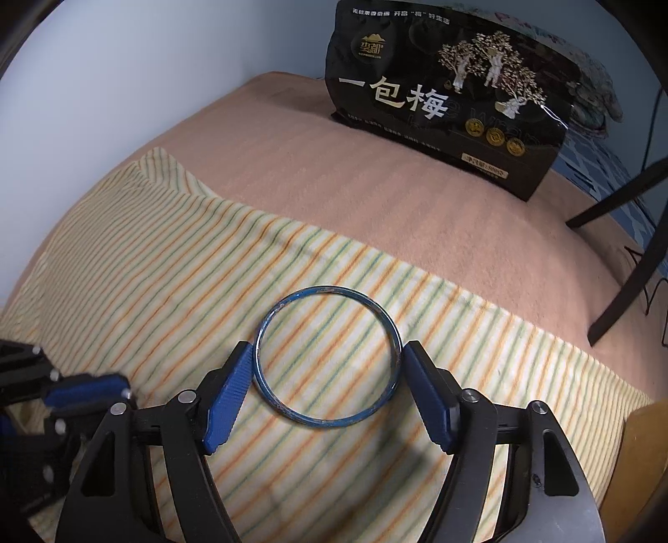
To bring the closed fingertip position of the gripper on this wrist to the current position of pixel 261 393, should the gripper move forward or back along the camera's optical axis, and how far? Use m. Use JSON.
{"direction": "back", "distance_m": 0.022}

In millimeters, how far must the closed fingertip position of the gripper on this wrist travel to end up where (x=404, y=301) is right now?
45

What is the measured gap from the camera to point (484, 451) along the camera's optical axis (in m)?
0.047

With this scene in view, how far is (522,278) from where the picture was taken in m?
0.138

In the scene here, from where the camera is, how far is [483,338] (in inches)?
4.54

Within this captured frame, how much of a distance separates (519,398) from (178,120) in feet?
1.594

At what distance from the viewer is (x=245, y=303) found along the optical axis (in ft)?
0.430

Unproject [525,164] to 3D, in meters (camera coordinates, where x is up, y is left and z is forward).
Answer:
(0.097, -0.168, 0.156)

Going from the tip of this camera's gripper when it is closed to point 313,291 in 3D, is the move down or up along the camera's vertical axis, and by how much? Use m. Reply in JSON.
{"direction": "up", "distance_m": 0.029}

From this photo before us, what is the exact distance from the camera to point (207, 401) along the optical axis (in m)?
0.075

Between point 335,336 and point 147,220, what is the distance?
17.3 cm

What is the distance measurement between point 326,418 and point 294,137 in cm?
24.0

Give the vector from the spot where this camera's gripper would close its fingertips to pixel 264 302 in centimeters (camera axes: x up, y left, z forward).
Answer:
(2.4, 3.4, 0.2)

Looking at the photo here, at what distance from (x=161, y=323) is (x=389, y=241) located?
0.146 m

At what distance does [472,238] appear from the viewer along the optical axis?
0.156 meters

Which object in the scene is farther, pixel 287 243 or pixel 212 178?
pixel 212 178

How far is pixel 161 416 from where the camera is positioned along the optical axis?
6.2cm

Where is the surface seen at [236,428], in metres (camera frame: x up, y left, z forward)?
(-0.069, 0.042, 0.097)

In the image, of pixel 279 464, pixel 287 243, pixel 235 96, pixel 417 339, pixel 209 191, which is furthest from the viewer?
pixel 235 96

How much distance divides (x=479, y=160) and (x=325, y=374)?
21.5 cm

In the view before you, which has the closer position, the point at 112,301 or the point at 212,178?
the point at 112,301

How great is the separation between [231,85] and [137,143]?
182 millimetres

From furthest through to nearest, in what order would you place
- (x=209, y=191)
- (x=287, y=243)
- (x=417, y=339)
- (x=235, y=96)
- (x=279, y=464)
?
1. (x=235, y=96)
2. (x=209, y=191)
3. (x=287, y=243)
4. (x=417, y=339)
5. (x=279, y=464)

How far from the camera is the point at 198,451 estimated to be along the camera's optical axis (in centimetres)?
5.5

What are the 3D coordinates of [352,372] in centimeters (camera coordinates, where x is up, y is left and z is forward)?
(-4.3, -1.1, 11.2)

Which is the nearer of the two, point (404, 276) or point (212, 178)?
point (404, 276)

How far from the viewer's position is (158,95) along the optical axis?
0.235 meters
